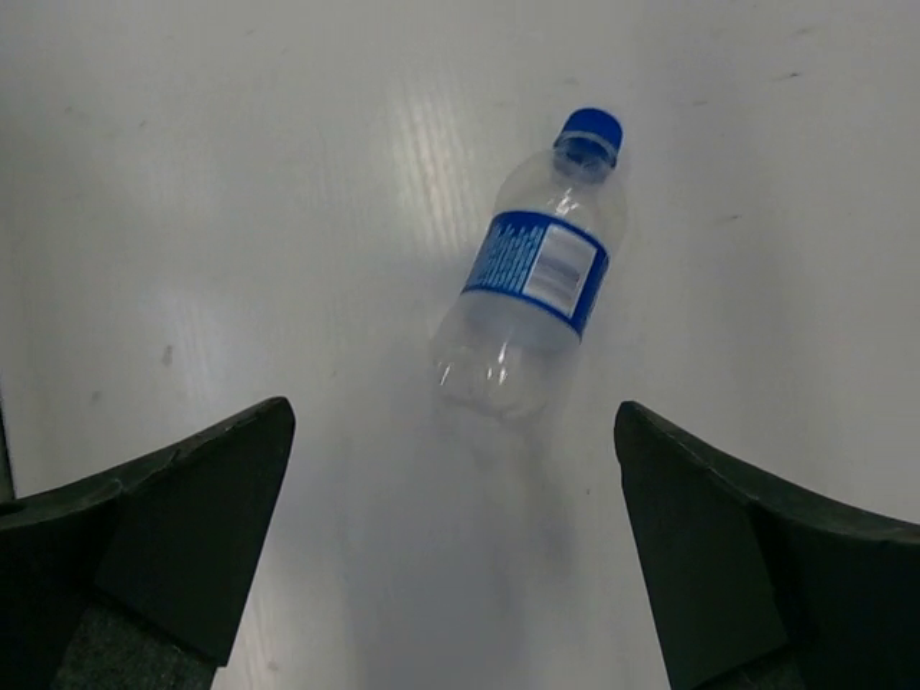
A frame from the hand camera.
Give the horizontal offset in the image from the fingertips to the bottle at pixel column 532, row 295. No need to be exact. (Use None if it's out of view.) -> Around 3 cm right.
